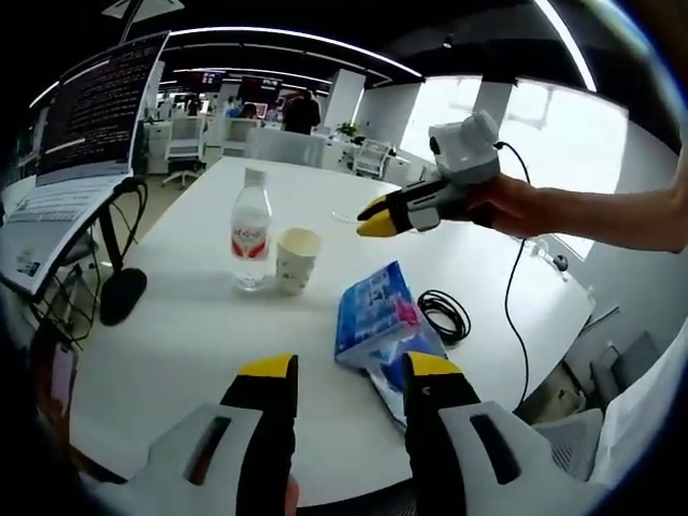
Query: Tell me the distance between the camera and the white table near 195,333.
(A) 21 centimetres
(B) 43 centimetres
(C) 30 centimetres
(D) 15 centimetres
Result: A
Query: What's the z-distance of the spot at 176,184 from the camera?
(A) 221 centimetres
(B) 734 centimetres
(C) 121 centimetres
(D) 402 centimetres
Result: A
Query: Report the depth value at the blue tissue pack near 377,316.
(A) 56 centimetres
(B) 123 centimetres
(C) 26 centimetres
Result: C
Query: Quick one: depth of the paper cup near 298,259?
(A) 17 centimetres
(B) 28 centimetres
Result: B
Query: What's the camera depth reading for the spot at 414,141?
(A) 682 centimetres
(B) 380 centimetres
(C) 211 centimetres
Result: B
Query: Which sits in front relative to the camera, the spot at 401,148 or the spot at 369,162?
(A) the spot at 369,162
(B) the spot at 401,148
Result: A
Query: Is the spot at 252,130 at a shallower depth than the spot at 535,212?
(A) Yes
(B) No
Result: B
